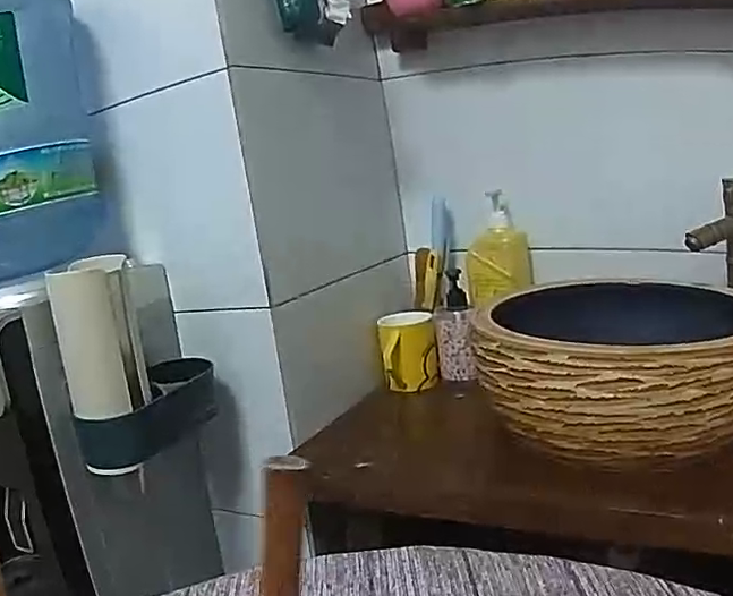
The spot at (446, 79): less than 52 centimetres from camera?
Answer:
Nope.
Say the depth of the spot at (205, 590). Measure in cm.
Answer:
54.3 centimetres.
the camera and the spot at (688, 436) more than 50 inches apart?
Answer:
Nope.
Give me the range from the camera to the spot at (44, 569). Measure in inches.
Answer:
29.7 inches.
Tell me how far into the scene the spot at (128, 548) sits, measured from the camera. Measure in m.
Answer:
0.804 metres.
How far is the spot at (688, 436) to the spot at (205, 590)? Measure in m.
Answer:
0.484 metres.
